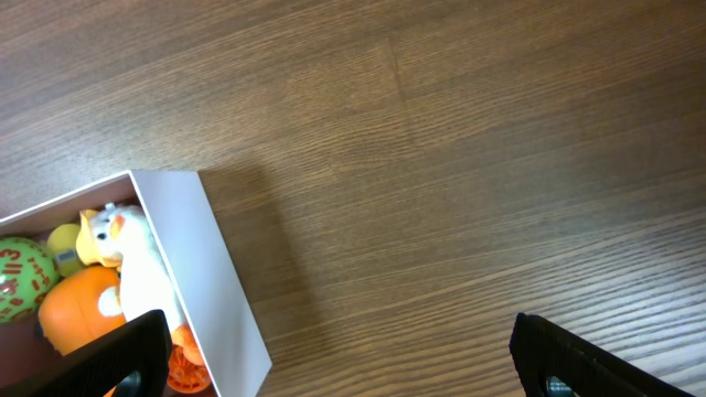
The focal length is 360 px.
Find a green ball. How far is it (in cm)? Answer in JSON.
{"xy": [28, 269], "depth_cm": 26.7}
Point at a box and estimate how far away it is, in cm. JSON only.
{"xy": [168, 191], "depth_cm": 26.4}
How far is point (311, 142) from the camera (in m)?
0.32
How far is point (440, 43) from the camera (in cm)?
30.5
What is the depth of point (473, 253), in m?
0.31
